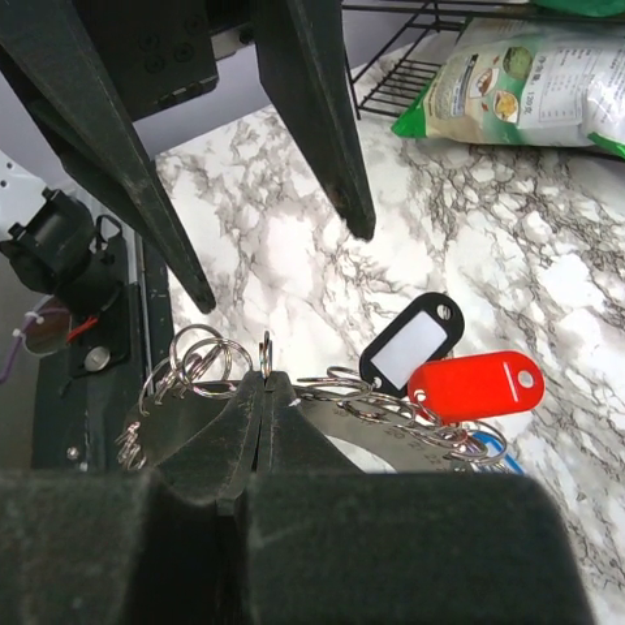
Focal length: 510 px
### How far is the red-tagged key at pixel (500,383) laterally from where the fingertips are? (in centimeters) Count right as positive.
7.8

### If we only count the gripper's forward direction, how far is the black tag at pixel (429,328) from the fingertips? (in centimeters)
3.6

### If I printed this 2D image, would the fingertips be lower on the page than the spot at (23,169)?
yes

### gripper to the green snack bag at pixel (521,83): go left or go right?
right

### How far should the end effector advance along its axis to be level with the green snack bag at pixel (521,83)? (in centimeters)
37.6

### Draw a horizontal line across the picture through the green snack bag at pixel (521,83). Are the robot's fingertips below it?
yes

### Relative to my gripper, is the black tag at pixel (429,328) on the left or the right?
right

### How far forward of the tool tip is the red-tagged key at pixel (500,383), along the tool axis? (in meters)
0.013

